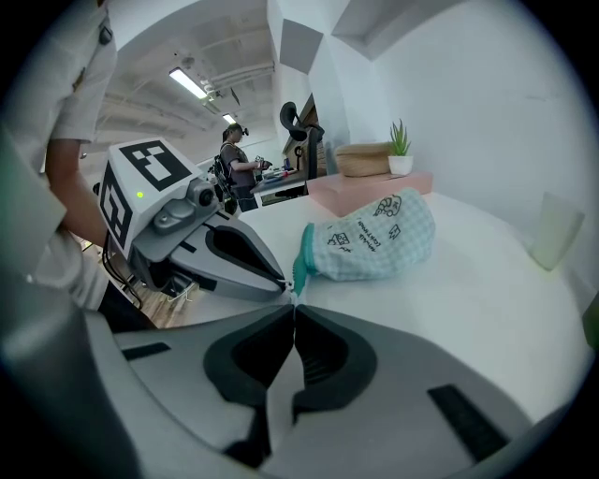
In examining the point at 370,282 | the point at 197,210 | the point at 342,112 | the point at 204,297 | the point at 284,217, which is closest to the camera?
the point at 197,210

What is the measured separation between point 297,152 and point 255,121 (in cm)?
269.1

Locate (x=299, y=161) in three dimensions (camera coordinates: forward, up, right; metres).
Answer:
(2.358, 1.376, 0.003)

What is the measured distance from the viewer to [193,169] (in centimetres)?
11.5

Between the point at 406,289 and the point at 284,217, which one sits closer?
the point at 406,289

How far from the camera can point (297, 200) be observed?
0.490m

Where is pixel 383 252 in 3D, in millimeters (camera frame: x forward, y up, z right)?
(153, -17, 100)

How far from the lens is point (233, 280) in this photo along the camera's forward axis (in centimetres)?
10.5

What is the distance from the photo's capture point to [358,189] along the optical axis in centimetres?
27.4

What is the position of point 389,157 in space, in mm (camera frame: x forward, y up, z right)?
(288, 200, 226)

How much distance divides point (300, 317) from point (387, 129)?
775mm

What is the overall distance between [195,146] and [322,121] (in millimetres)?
4464

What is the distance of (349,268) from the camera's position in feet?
0.477

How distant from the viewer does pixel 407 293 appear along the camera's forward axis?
0.117 m

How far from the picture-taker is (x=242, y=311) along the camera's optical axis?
146 millimetres

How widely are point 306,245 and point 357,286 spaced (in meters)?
0.083

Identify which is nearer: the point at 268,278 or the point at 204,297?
the point at 268,278

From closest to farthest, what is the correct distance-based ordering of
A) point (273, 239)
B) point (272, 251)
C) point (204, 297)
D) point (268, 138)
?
point (204, 297) → point (272, 251) → point (273, 239) → point (268, 138)

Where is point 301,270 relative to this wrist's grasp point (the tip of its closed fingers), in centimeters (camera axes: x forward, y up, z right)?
(4.4, 1.7, 1.0)

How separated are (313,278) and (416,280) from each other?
0.118 metres

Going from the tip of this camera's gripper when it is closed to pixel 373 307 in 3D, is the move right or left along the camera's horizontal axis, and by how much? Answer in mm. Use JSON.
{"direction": "right", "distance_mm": 78}

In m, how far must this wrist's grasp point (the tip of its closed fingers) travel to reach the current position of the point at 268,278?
0.033

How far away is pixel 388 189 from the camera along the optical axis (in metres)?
0.288

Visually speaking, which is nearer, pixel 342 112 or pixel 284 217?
pixel 284 217

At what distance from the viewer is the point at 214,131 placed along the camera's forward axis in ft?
10.302

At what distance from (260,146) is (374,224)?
16.031 ft

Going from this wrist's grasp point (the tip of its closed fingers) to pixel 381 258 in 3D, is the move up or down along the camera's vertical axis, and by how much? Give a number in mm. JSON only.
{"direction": "up", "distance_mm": 29}
